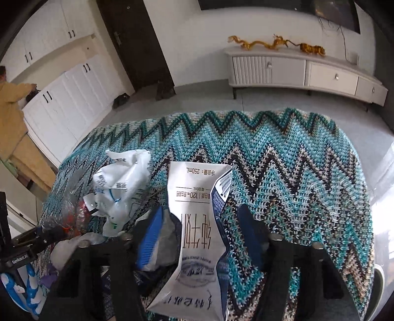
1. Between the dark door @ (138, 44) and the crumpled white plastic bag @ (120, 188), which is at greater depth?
dark door
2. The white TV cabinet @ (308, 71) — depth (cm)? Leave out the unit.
76.4
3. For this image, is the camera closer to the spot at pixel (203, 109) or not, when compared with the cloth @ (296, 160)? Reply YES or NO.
NO
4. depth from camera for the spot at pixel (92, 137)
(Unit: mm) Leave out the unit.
317
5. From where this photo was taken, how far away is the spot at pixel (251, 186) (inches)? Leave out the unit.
5.7
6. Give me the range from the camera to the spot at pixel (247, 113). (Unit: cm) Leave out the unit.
21.1
